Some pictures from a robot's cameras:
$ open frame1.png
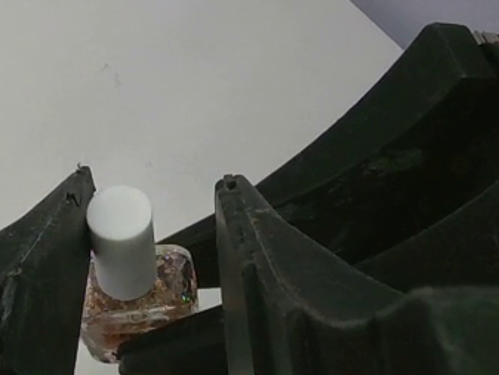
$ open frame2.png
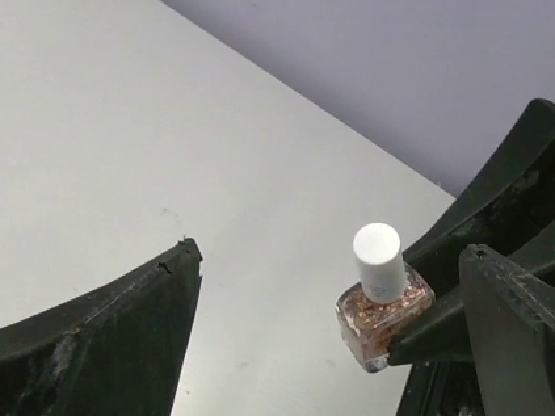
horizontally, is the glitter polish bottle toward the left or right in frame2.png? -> right
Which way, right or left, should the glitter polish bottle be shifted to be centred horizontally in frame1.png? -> right
